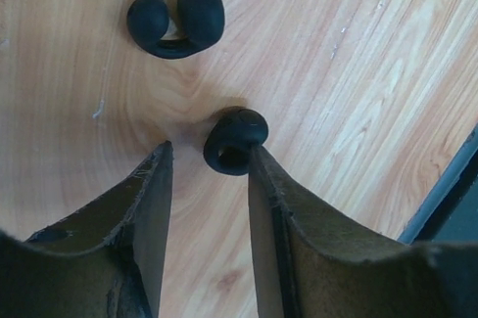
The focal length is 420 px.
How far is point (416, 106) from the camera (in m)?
0.195
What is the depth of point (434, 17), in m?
0.168
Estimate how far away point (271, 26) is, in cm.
14.0
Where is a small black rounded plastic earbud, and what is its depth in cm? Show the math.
Pixel: (238, 132)
Opposite edges: (218, 172), (252, 111)
Apparent span = √((252 - 218)² + (172 - 111)²) = 70 px
Real span ≈ 2.6 cm
Depth = focal length · real span / apparent span = 420 · 2.6 / 70 = 15.6 cm
